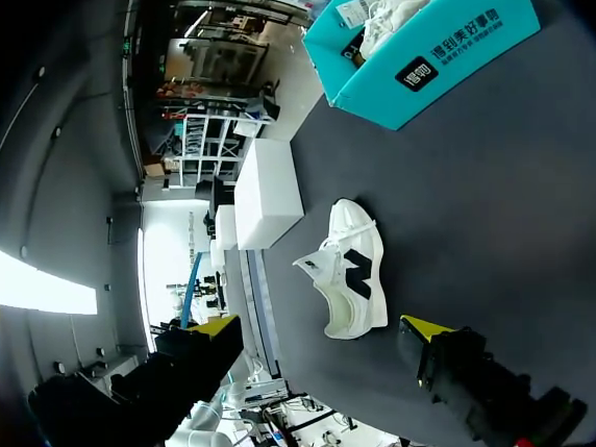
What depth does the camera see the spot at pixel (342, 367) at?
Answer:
about 20.2 in
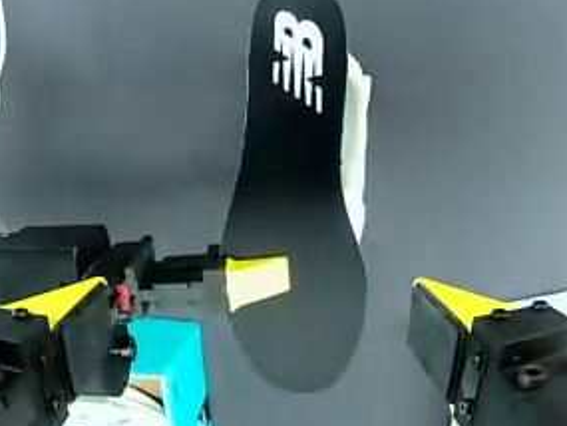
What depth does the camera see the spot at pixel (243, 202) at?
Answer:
about 9.5 in
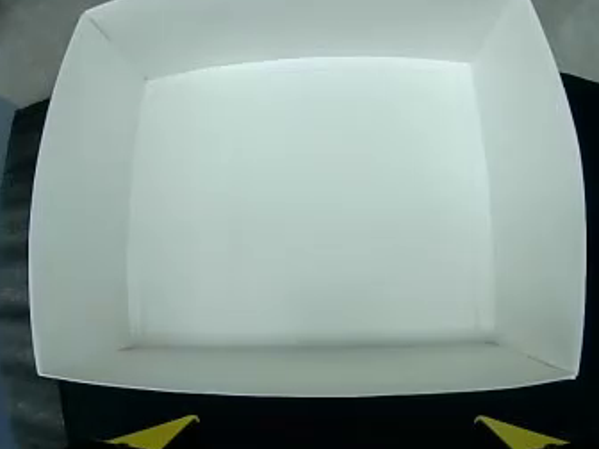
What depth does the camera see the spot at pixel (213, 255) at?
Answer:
about 14.0 in
